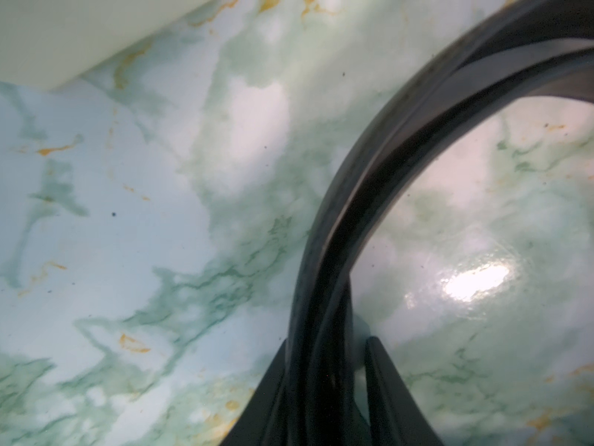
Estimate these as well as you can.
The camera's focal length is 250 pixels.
distance from the point at (586, 217) to the point at (294, 276) (cm)? A rough figure will do.
=> Around 11 cm
The point at (483, 158) — depth (cm)? A rough figure will do.
=> Around 8 cm
How far off is the point at (235, 425) from whoever took this picture (cm)? A rough figure will do.
=> Around 7 cm
